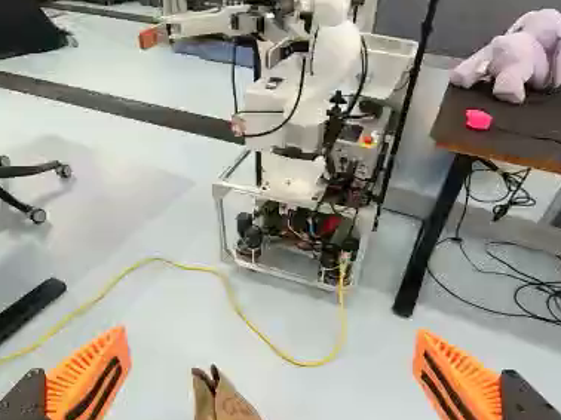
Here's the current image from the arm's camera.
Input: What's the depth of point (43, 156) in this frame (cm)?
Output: 206 cm or so.
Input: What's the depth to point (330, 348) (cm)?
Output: Around 110 cm.
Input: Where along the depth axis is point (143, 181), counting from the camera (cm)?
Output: Roughly 187 cm from the viewpoint.
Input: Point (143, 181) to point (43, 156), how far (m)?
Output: About 0.69 m.
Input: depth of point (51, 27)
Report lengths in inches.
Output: Depth: 145 in.
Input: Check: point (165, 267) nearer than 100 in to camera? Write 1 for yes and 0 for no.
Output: 1
